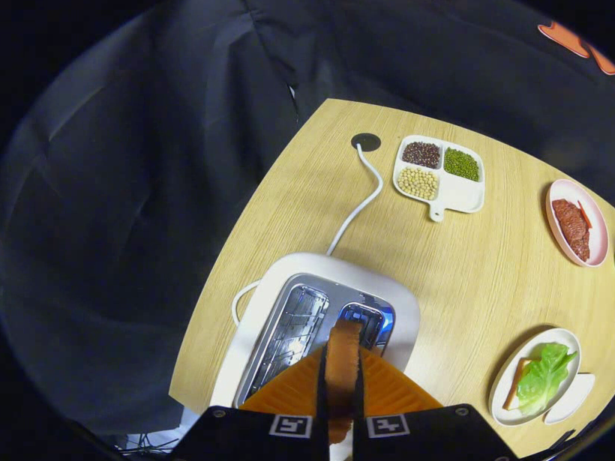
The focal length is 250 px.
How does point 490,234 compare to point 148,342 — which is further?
point 148,342

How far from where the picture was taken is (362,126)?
0.462 meters

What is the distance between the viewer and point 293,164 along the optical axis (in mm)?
449

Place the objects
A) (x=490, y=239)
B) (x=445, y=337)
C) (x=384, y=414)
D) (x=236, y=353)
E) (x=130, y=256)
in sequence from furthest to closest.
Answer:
(x=130, y=256) → (x=490, y=239) → (x=445, y=337) → (x=236, y=353) → (x=384, y=414)

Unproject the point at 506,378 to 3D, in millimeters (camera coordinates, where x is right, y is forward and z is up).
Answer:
(271, 193, -232)

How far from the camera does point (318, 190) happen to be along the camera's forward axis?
0.408m

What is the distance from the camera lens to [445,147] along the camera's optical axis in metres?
0.377

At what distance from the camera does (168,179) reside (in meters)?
0.642

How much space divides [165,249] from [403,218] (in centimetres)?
69.1

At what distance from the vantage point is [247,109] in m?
0.641

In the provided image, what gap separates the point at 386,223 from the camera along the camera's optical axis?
1.166ft

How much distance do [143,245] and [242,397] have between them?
0.647 meters

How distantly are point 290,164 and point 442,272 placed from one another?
0.338 m

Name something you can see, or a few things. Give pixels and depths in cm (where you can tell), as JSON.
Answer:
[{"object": "lettuce plate", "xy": [534, 374]}, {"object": "toaster", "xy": [313, 319], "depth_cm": 16.9}, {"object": "black cloth wall", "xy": [155, 162], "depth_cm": 57.8}, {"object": "wooden table", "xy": [455, 273], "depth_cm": 29.7}]

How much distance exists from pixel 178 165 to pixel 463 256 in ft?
2.470

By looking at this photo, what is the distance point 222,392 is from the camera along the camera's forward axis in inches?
6.01

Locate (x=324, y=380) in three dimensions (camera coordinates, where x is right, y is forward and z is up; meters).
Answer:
(0.005, 0.095, -0.080)

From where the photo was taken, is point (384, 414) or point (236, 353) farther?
point (236, 353)
